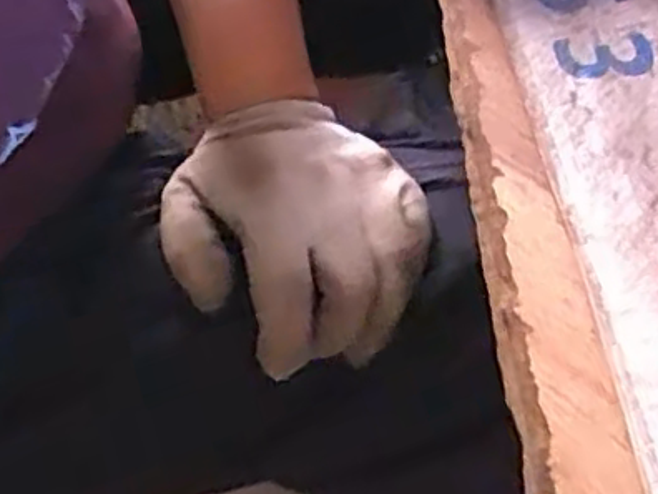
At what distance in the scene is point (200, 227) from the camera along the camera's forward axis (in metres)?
0.394

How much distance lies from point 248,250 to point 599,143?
153mm

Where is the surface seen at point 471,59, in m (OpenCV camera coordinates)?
(0.047, -0.061, 0.305)

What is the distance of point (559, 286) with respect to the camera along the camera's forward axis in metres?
0.258

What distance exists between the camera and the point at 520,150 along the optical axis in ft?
0.930

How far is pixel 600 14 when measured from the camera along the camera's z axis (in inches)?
12.37

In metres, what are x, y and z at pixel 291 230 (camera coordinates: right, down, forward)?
(-0.015, -0.007, 0.382)

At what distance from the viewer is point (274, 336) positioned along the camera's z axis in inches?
14.75

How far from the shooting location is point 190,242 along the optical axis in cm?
39.2

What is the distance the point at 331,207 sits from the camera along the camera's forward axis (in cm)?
38.6

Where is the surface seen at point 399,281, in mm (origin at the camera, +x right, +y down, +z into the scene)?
(28, 13, 380)

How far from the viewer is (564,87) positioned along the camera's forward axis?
0.971 ft

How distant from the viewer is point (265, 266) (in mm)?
379

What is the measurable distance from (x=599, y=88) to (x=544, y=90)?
17mm
